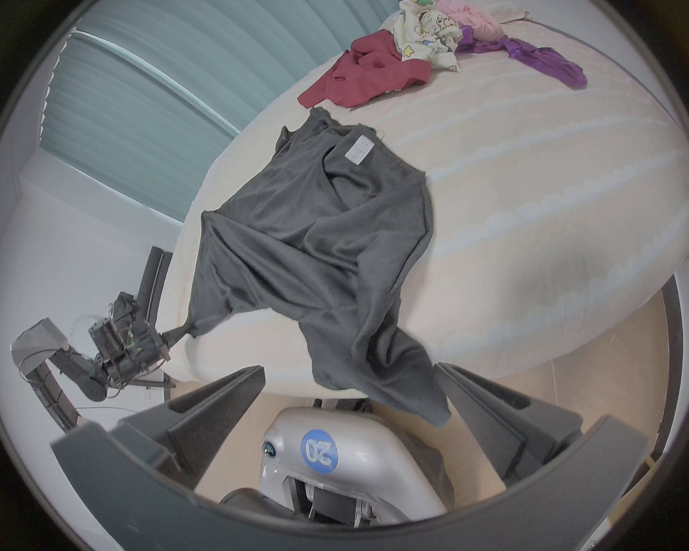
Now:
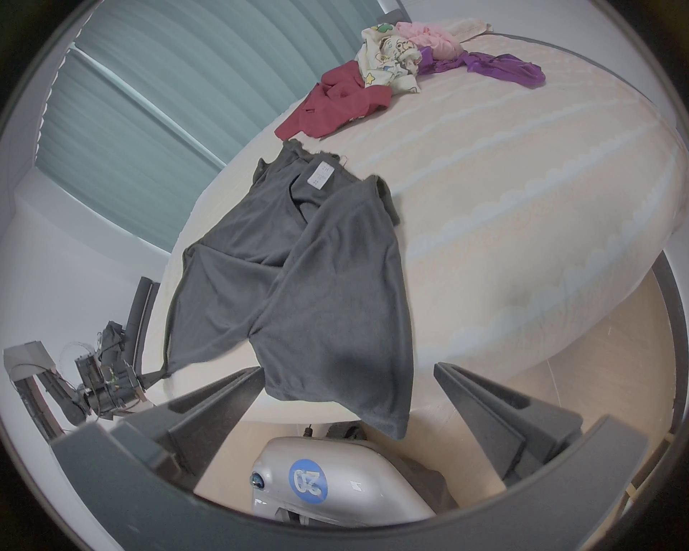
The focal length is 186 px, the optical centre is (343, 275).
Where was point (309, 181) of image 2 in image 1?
[347, 155]
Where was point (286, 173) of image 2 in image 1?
[315, 143]
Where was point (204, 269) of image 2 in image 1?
[223, 240]
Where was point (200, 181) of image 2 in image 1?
[213, 149]
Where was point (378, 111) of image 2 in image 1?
[415, 86]
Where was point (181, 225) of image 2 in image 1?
[193, 193]
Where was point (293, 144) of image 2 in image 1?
[321, 113]
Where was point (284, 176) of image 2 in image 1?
[312, 147]
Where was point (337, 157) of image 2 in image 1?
[373, 131]
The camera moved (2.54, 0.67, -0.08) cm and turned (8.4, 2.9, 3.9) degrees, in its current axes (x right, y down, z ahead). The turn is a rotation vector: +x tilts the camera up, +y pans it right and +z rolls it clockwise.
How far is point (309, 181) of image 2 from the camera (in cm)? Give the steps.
In image 1: (347, 155)
Lens distortion: too large to triangulate
Estimated depth ≈ 21.0 cm
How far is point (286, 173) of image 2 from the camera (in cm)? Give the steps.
In image 1: (315, 143)
Lens distortion: too large to triangulate
Estimated depth ≈ 31.4 cm
